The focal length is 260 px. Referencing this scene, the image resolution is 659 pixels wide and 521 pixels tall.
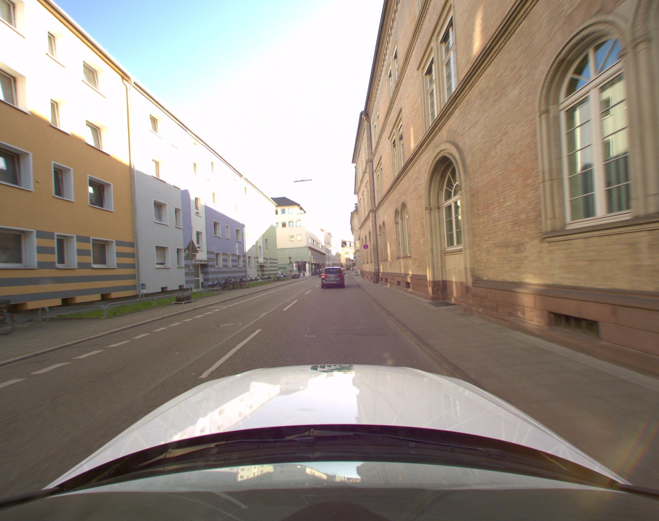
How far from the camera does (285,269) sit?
187ft

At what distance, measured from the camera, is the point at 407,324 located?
21.0 ft

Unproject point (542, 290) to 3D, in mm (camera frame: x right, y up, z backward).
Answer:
(3658, -509, -4485)

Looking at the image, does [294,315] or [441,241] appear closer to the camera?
[294,315]

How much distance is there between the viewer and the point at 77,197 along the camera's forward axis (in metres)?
11.2

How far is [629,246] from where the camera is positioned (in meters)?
3.24

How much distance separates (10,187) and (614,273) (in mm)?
15715

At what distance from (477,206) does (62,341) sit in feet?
35.6

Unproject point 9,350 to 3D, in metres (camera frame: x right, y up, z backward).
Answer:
(-7.10, -1.98, -5.73)

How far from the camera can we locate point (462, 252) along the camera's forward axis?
23.4ft

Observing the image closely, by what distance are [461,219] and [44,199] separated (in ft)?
47.9

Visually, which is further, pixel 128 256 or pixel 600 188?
pixel 128 256

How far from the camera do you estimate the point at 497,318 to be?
18.7 feet

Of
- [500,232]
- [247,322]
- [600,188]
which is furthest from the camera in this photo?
[247,322]

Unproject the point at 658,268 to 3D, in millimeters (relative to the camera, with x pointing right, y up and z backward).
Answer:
(3698, -96, -2952)

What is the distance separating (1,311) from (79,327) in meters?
1.67

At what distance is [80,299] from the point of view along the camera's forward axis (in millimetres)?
10931

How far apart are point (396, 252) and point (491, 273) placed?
9.17 m

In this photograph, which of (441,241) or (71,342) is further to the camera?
(441,241)

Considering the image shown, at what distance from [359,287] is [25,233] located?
16.9 metres

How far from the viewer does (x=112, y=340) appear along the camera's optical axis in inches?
251

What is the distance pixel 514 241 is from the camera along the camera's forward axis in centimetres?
529

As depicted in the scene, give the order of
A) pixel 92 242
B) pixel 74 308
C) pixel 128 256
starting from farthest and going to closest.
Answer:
pixel 128 256 > pixel 92 242 > pixel 74 308
